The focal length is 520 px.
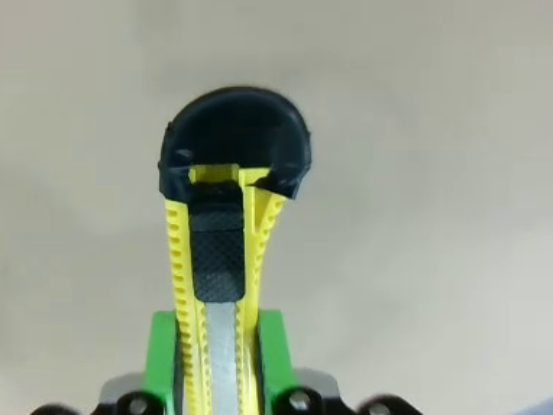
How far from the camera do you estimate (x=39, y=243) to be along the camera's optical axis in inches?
11.14

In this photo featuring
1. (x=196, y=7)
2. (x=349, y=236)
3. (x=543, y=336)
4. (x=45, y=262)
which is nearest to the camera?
(x=196, y=7)

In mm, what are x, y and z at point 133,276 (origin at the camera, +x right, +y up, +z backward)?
(-84, -42, -303)

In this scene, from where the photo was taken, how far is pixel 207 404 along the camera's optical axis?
0.535 feet

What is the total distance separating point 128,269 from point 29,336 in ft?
0.28

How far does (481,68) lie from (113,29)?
212mm

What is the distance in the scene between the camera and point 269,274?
321 mm

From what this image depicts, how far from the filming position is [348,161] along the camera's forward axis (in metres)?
0.30

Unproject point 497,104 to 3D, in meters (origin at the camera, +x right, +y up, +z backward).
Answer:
(0.140, 0.063, -0.308)

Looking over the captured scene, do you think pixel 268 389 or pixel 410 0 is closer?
pixel 268 389

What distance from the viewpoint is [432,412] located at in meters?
0.41

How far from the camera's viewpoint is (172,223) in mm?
138

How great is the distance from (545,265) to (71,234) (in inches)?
13.34

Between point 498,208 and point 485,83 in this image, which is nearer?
point 485,83

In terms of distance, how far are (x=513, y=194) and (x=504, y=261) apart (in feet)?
0.17

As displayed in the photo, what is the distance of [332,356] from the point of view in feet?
1.18

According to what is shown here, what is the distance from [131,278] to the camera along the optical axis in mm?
303
